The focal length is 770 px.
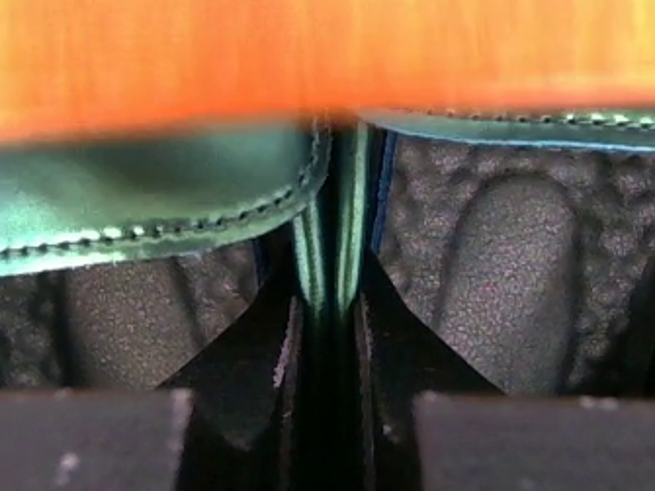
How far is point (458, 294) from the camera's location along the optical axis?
156 millimetres

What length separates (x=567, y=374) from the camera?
0.521 feet

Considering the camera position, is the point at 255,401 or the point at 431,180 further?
the point at 431,180

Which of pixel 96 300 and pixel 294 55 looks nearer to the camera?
pixel 294 55

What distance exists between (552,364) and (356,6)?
0.350ft

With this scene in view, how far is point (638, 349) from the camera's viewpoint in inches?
6.27

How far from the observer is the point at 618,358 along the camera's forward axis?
0.159 m

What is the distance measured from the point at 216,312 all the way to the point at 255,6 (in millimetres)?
93

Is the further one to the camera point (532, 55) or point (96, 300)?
point (96, 300)

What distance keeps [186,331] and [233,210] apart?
6.9 centimetres

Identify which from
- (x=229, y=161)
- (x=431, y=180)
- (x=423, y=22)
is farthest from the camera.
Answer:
(x=431, y=180)

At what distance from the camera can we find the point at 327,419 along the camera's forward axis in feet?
0.346

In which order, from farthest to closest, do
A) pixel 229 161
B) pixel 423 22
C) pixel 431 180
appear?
1. pixel 431 180
2. pixel 229 161
3. pixel 423 22

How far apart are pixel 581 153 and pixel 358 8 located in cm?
9.4

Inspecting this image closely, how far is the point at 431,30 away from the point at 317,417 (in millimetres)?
56

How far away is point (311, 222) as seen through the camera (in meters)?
0.108

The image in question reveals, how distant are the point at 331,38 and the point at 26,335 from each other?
0.366 ft

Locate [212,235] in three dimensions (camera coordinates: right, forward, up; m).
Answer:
(-0.014, 0.094, 0.001)

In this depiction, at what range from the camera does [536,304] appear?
157mm

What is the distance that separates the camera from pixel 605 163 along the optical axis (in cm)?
15.4

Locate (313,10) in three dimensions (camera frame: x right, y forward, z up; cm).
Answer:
(-0.1, 7.3, 2.3)

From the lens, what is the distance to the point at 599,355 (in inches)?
6.25

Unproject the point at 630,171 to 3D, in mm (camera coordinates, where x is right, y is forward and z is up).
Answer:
(62, 153, 15)
